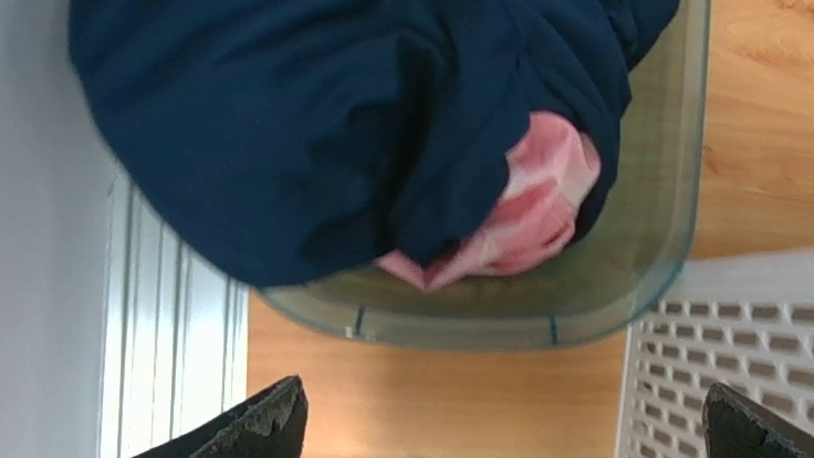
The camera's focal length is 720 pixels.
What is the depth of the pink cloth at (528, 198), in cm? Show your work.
Real size ≈ 11.8 cm
Opposite edges: (433, 291), (590, 140)
Size in the image = sqrt((590 - 433)^2 + (291 - 140)^2) = 218 px
Distance = focal length * real size / size in the image = 720 * 11.8 / 218 = 39.0 cm
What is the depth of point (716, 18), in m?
0.487
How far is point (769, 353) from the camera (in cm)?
29.8
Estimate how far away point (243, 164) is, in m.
0.312
